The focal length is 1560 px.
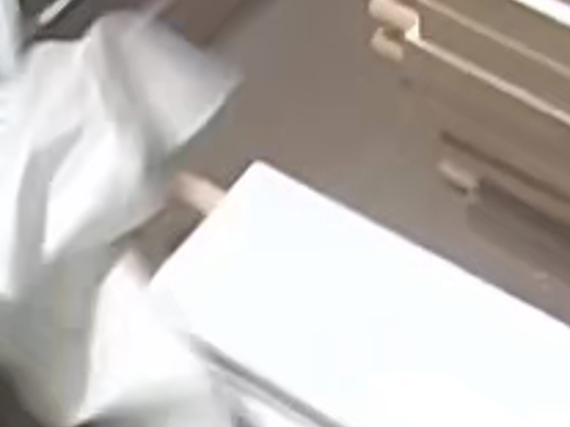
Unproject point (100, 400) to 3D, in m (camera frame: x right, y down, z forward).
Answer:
(-0.040, 0.041, 0.341)

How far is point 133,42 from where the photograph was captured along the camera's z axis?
37.2 centimetres

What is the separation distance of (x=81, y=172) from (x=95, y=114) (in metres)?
0.014

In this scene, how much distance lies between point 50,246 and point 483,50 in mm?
116

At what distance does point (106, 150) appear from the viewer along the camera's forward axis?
13.27 inches

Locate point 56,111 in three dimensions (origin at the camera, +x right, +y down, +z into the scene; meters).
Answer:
(-0.050, -0.022, 0.338)

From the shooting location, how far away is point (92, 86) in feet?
1.139

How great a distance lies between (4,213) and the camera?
0.319m

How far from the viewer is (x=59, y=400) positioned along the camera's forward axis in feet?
1.121

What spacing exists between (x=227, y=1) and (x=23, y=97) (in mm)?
172

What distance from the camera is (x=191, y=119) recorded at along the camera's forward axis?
378 millimetres

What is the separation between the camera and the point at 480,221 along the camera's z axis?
45.7 cm

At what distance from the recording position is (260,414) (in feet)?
1.100

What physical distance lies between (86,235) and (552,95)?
11.6 cm

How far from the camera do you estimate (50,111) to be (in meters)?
0.338

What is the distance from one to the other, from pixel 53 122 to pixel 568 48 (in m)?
0.117

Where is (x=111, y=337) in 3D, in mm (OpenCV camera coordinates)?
(-38, 27, 341)
